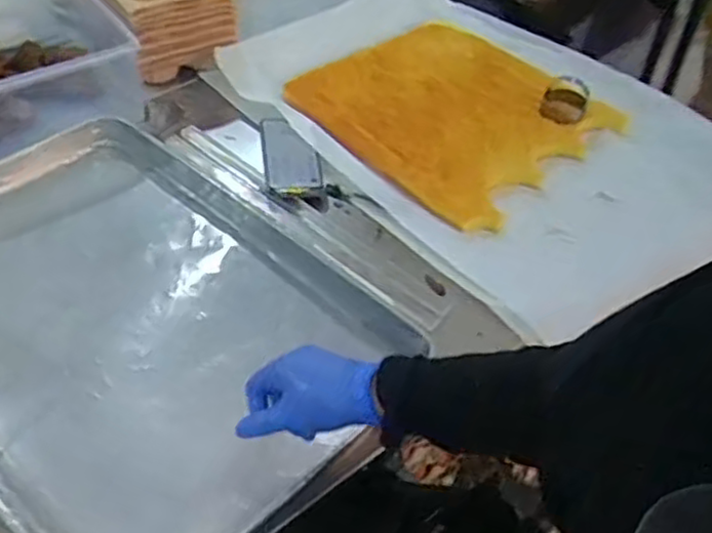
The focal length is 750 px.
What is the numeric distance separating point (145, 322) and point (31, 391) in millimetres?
131

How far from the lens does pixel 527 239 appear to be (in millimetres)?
911

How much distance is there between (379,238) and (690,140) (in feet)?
1.452

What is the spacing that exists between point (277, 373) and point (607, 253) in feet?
1.639

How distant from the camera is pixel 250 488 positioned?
0.696 metres

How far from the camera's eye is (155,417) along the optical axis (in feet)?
2.365

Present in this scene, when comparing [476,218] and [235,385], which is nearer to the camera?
[235,385]

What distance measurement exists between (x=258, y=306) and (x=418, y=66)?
0.494m

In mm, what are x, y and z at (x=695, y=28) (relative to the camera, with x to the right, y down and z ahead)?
(876, -616, 1930)

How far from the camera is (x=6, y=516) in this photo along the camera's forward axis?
0.644 meters

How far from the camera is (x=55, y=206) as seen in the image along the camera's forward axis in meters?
0.926

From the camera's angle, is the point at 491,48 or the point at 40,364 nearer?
the point at 40,364

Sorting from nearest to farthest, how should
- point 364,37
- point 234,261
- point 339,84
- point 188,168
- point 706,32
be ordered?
point 234,261 → point 188,168 → point 339,84 → point 364,37 → point 706,32

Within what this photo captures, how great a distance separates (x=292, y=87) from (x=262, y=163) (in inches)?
5.73

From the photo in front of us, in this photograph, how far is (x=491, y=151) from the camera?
100.9cm

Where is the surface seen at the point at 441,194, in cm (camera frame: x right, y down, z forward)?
(10.9, -9.2, 95.2)

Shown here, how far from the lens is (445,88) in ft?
3.541

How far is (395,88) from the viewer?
3.490 ft

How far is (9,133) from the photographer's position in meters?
1.006

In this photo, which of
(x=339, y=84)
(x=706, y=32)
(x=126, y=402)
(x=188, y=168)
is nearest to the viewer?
(x=126, y=402)

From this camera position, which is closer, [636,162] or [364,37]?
[636,162]

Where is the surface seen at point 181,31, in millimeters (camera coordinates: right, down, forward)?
(-252, -339, 1076)

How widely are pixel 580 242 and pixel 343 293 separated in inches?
12.34
